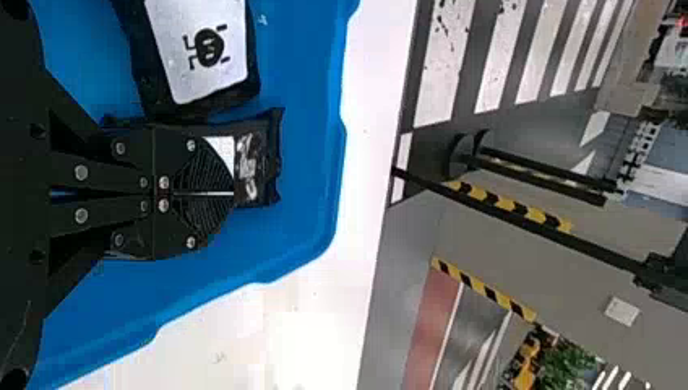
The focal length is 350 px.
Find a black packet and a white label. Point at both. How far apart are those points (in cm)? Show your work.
Black packet: at (192, 62), depth ≈ 21.4 cm
White label: at (198, 28), depth ≈ 20.4 cm
Difference in the image plane ≈ 1.8 cm
Depth difference = 21.4 - 20.4 = 1.0 cm
Total distance = sqrt(difference in the image plane^2 + depth difference^2) = sqrt(1.8^2 + 1.0^2) = 2.1 cm
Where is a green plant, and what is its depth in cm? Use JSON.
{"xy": [567, 361], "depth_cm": 876.2}
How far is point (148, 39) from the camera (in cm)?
19.7
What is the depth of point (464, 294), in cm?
380.0
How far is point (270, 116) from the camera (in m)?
0.283
